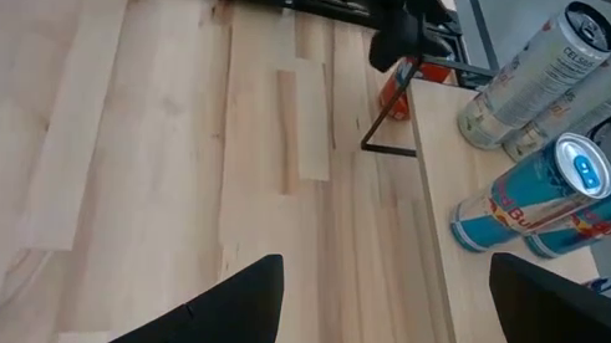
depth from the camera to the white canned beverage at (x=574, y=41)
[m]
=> Looks like 0.321m.
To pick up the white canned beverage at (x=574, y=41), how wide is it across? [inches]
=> About 2.1in across.
